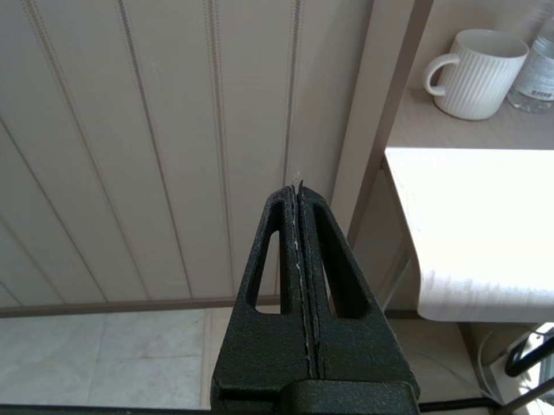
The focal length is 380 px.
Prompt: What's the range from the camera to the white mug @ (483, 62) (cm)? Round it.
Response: About 44 cm.

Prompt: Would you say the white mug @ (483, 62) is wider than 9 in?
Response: No.

